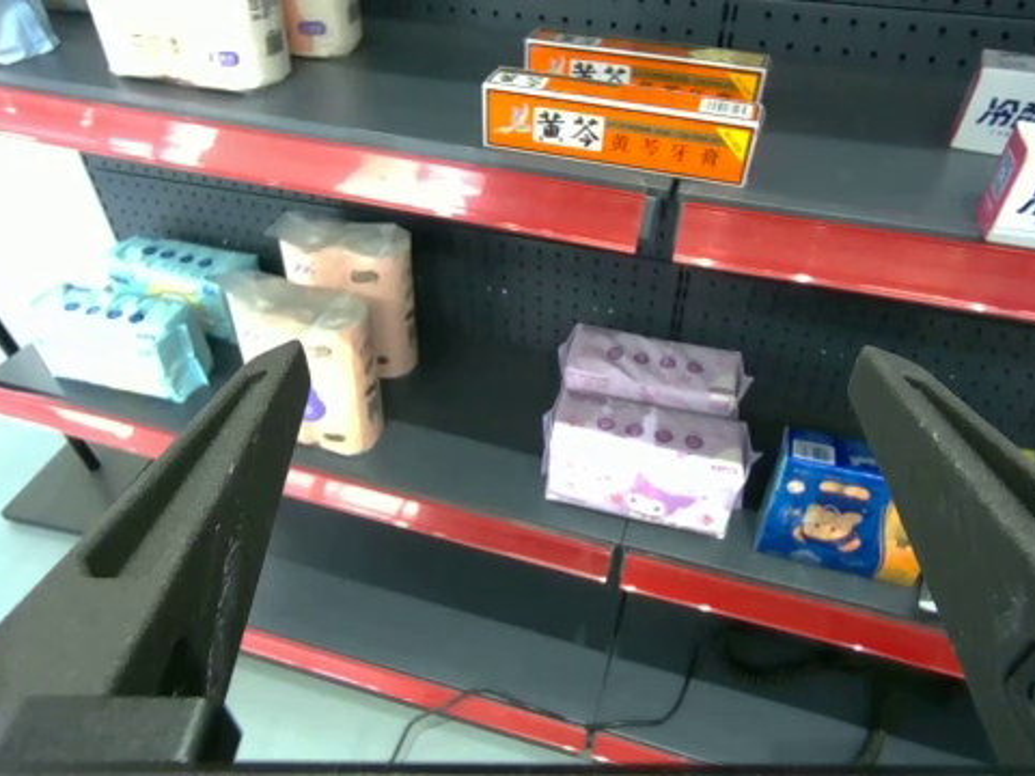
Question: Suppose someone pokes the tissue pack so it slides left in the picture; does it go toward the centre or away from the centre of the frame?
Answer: Away from the centre.

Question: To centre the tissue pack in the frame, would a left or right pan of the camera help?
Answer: Left.

